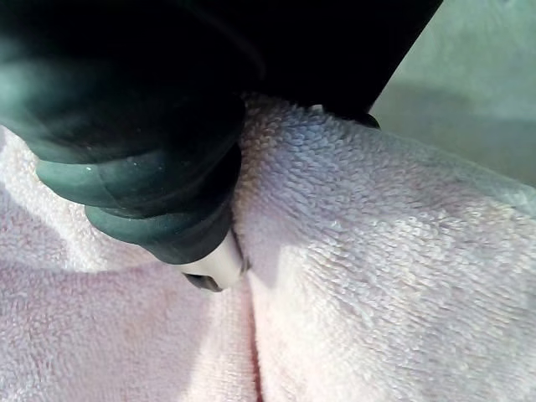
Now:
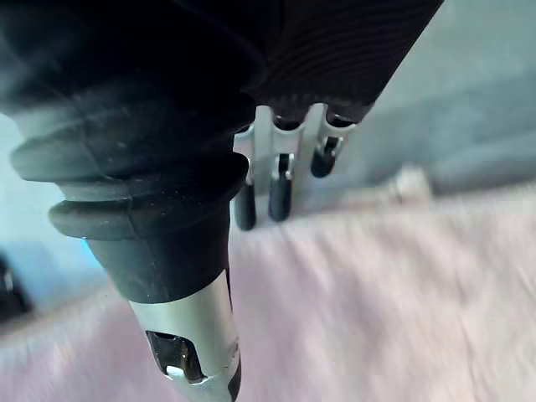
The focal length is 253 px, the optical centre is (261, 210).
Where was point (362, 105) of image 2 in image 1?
on the gripper
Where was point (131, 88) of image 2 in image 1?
on the gripper
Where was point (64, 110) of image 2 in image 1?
moved
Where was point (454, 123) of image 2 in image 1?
out of view
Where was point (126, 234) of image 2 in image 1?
on the gripper
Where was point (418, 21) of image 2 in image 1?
on the gripper
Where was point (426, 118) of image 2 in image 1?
out of view
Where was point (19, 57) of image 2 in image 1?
on the gripper
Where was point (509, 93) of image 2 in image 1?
out of view
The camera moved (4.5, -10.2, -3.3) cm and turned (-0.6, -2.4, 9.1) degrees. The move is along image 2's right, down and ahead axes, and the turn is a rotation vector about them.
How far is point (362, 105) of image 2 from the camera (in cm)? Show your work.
Same point in image 1: it moves with the camera, so can't triangulate
Depth by eye ≈ 9.1 cm
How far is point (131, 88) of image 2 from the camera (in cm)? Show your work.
Same point in image 1: it moves with the camera, so can't triangulate
Depth by eye ≈ 4.6 cm
